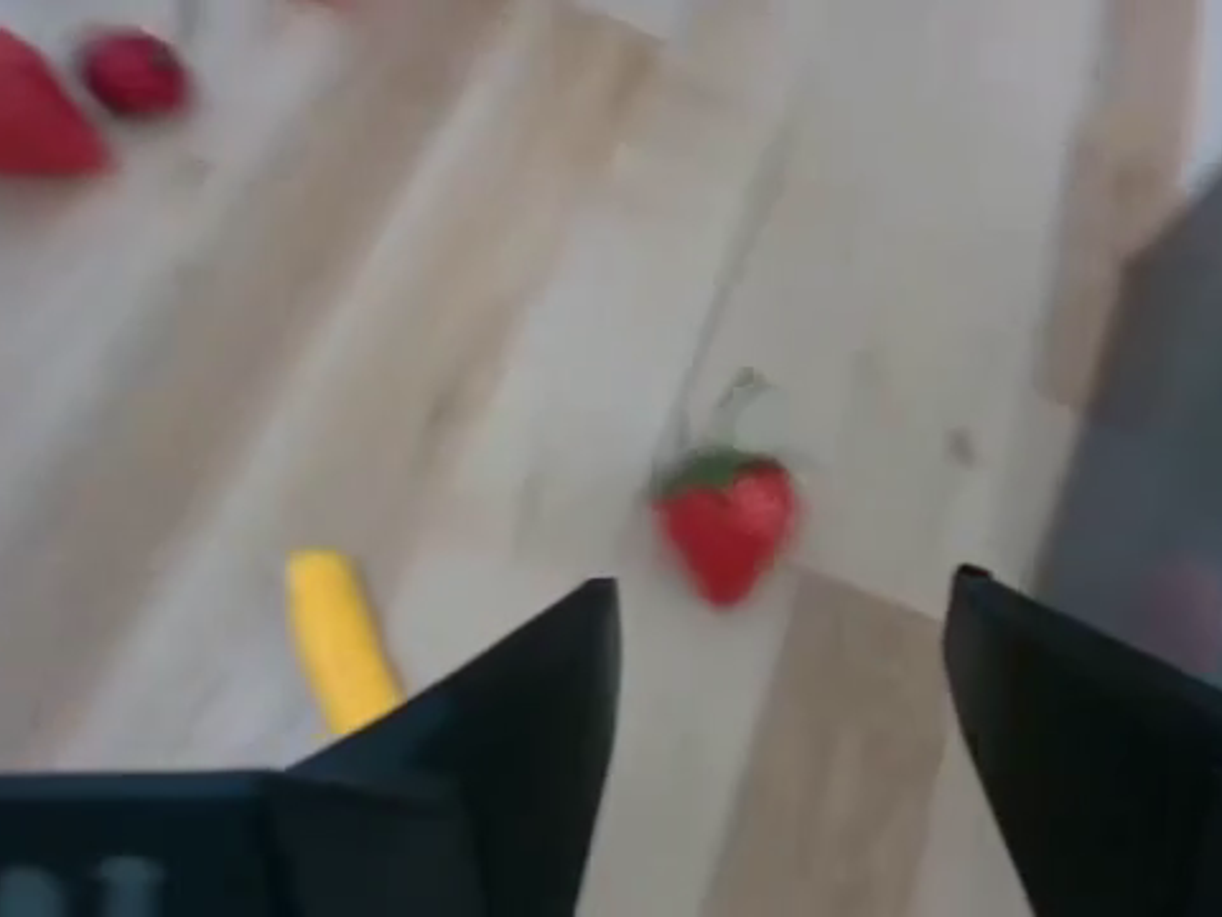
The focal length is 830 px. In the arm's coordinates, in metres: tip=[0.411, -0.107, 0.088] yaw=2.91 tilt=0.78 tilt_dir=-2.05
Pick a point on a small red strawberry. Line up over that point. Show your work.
Small red strawberry: pixel (136, 75)
Going straight down, the gripper lands at: (654, 697)
Error right in the image ≈ -0.136 m
Error up in the image ≈ 0.143 m
Image right, in the arm's axes = (cos(yaw), sin(yaw)) = (cos(2.91), sin(2.91)) = (-0.973, 0.230)
Image up, in the arm's axes = (-sin(yaw), cos(yaw)) = (-0.230, -0.973)
Move = error right · image right + error up · image up = -0.136 · (-0.973, 0.230) + 0.143 · (-0.230, -0.973) = (0.099, -0.170) m
Goal = tip + move = (0.411, -0.107) + (0.099, -0.170) = (0.510, -0.277) m
Length of the move = √(0.099² + (-0.170)²) = 0.197 m
Lined up already (within 0.02 m)? 0.197 ≥ 0.02, so no
